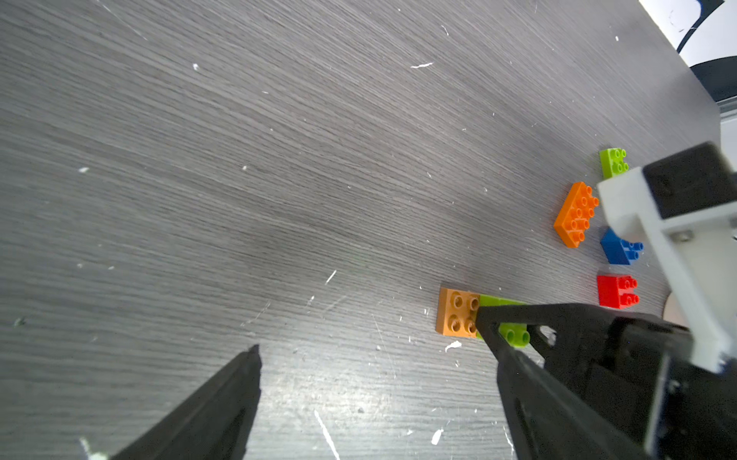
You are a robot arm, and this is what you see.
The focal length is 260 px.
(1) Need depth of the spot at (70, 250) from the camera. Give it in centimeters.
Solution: About 11.8 centimeters.
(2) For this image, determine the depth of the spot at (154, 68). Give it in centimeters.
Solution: Depth: 13.8 centimeters.
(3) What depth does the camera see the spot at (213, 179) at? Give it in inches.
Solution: The depth is 5.7 inches.
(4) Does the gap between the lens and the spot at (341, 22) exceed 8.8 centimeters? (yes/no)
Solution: Yes
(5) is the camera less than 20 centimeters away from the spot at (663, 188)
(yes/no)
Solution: Yes
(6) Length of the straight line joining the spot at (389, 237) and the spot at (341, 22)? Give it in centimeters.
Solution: Best guess: 15.0 centimeters.
